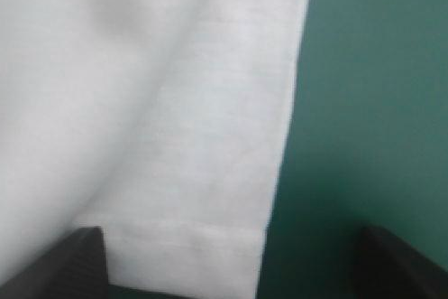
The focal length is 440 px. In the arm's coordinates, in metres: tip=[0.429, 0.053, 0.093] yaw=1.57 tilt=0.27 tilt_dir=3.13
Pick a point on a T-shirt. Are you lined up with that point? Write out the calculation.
T-shirt: at (187, 262)
Where the gripper would land: (227, 252)
Gap right in the image ~ -0.012 m
Gap up in the image ~ -0.003 m
Image right, in the arm's axes = (cos(yaw), sin(yaw)) = (cos(1.57), sin(1.57)) = (0.001, 1.000)
Image up, in the arm's axes = (-sin(yaw), cos(yaw)) = (-1.000, 0.001)
Move = gap right * image right + gap up * image up = -0.012 * (0.001, 1.000) + (-0.003) * (-1.000, 0.001) = (0.003, -0.012) m
Goal = tip + move = (0.429, 0.053) + (0.003, -0.012) = (0.432, 0.041) m
Length of the move = sqrt(0.003**2 + (-0.012)**2) = 0.012 m
Lined up (within 0.02 m)? 0.012 < 0.02, so yes
